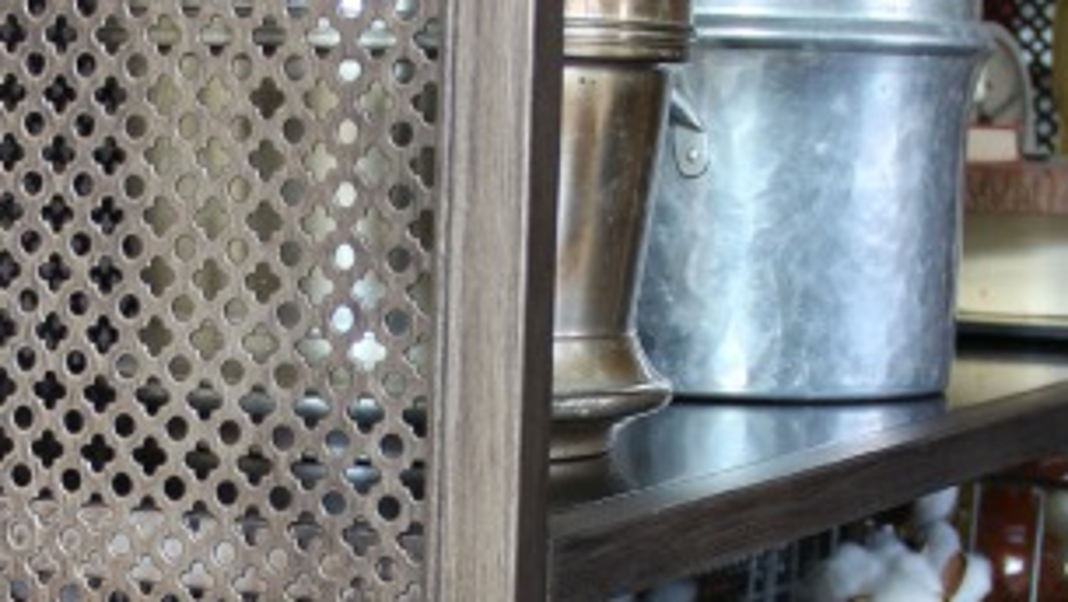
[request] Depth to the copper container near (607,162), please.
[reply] around 165.7 centimeters
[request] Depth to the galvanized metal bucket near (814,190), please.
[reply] around 197.8 centimeters
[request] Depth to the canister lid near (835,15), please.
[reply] around 193.8 centimeters
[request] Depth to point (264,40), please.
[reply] around 152.3 centimeters
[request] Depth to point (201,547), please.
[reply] around 153.9 centimeters
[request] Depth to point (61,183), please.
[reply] around 154.7 centimeters
